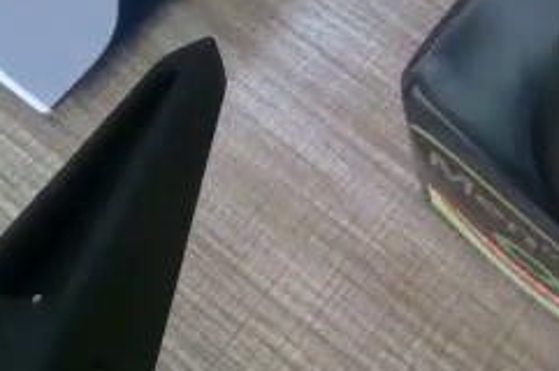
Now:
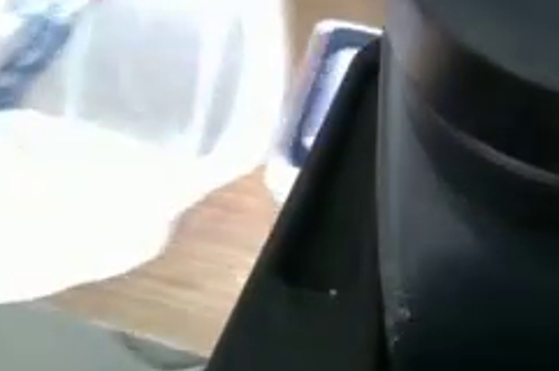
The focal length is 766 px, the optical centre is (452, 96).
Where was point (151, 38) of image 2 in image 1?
out of view
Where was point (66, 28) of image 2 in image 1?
out of view
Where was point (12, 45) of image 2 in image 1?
out of view
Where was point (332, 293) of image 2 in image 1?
on the gripper
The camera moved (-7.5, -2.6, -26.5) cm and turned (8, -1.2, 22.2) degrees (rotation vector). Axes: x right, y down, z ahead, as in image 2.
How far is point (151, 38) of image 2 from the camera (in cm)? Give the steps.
In image 1: out of view, so can't triangulate
Depth by eye ≈ 55.1 cm
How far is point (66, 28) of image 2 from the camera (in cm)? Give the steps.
In image 1: out of view, so can't triangulate
Depth by eye ≈ 56.6 cm
